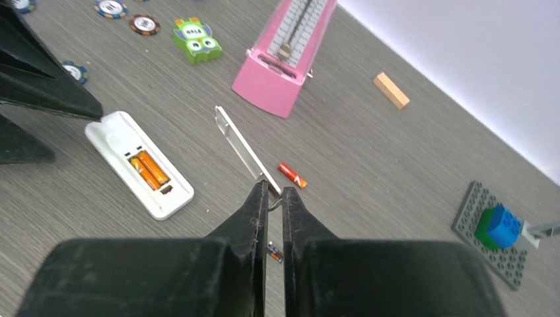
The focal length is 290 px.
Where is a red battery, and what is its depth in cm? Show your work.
Location: (288, 172)
Opposite edges: (279, 164), (305, 186)
Size in the image = sqrt((305 - 279)^2 + (186 - 164)^2) = 34 px
True size: about 4.3 cm
Distance from the camera = focal length * true size / size in the image = 290 * 4.3 / 34 = 36.7 cm
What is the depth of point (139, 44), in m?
0.390
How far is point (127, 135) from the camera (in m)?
0.305
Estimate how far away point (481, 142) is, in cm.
58.1
